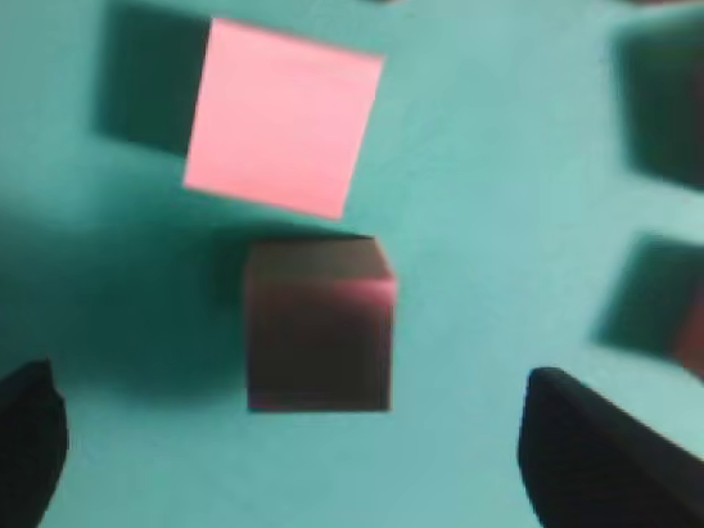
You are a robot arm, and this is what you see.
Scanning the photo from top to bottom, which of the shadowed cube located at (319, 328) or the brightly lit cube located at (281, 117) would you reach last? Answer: the shadowed cube
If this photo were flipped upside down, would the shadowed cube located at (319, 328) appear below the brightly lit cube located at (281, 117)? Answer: no
